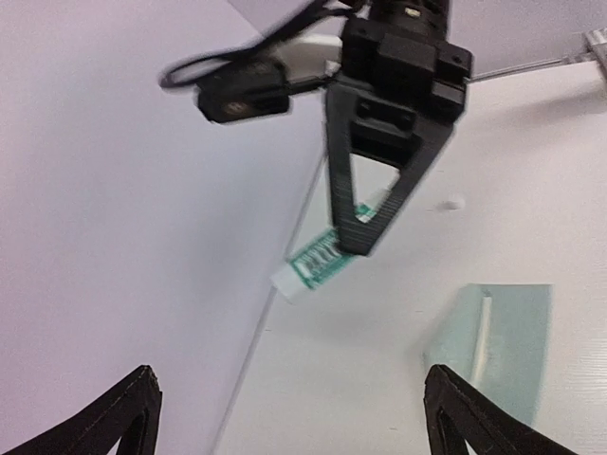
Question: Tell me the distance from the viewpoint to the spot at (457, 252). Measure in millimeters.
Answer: Its depth is about 465 millimeters.

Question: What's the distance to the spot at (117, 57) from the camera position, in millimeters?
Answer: That's 496 millimeters.

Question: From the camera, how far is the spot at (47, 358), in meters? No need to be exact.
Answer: I'd say 0.38 meters.

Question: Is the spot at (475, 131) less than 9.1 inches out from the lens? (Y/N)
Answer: N

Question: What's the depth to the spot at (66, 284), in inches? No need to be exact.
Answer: Around 17 inches.

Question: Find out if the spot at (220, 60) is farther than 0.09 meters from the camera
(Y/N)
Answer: Y

